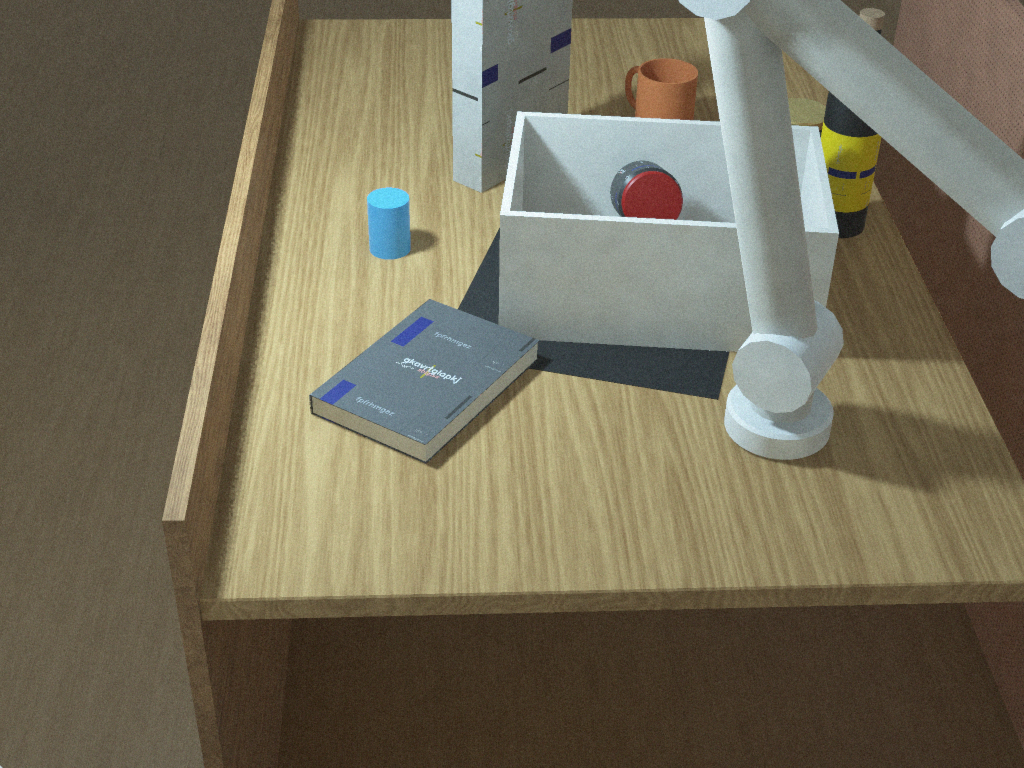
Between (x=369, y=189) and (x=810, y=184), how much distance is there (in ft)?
2.01

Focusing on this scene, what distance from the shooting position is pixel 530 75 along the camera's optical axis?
6.596 feet

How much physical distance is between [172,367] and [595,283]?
1288 mm

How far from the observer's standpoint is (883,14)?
5.897ft

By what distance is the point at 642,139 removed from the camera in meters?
1.86

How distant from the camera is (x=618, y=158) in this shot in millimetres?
1875

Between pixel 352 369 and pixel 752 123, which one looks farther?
pixel 352 369

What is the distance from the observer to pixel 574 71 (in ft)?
7.72

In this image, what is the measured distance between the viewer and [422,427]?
1570 mm

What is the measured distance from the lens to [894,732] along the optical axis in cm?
208.0

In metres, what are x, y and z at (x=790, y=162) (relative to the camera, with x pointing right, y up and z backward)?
(0.273, 0.217, -1.433)

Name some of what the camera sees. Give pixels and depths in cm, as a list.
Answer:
- jar (646, 192): 176.1 cm
- book (425, 379): 163.9 cm

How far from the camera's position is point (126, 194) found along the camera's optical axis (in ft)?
10.71

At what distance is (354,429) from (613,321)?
0.34m

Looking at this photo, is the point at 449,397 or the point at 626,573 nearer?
the point at 626,573

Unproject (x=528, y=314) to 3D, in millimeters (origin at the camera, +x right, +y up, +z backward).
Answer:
(20, 82, -1729)

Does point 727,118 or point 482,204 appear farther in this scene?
point 482,204

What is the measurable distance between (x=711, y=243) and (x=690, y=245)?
0.02 meters
